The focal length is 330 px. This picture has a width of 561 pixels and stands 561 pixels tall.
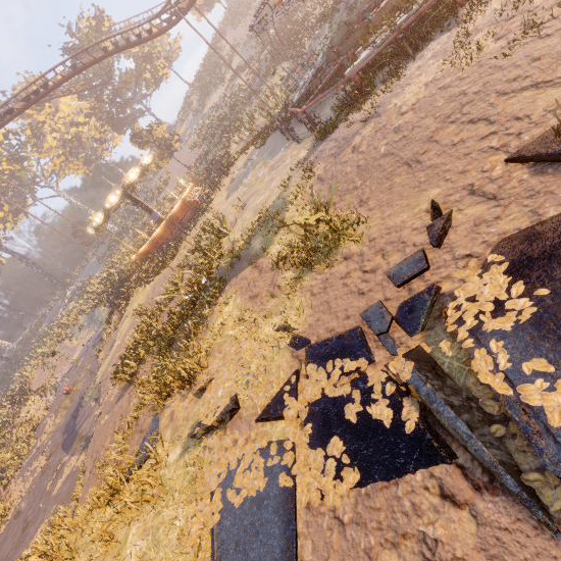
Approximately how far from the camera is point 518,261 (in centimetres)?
342

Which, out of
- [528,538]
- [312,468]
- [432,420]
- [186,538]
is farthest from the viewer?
[186,538]

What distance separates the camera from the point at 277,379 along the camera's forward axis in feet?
18.0

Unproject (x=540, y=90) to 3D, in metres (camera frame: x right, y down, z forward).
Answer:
(3.88, -2.84, 4.63)

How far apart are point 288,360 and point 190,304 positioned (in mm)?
5816

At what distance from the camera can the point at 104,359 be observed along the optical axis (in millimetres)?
18948

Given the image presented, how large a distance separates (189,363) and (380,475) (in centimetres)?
506

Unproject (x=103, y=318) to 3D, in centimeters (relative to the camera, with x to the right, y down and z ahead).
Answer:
(-1628, 345, 3079)

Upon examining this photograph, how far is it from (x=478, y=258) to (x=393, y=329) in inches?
54.0

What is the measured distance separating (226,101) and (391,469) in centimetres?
4913

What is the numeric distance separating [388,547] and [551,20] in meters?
7.67

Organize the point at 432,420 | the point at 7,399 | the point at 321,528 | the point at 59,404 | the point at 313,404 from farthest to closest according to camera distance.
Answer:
the point at 7,399, the point at 59,404, the point at 313,404, the point at 321,528, the point at 432,420

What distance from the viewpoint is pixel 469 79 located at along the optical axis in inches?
227

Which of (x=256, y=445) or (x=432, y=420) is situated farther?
(x=256, y=445)

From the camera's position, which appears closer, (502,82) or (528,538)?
(528,538)

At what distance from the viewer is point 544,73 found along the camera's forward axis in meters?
4.70

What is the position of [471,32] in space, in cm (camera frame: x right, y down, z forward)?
(421, -547, 681)

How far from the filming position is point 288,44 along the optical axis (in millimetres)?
33030

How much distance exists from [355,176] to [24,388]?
35912 millimetres

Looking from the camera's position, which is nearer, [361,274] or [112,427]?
[361,274]

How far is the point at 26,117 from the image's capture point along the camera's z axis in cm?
4477

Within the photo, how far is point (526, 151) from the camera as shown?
4.08 meters

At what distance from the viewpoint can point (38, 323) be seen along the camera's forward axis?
65.3m
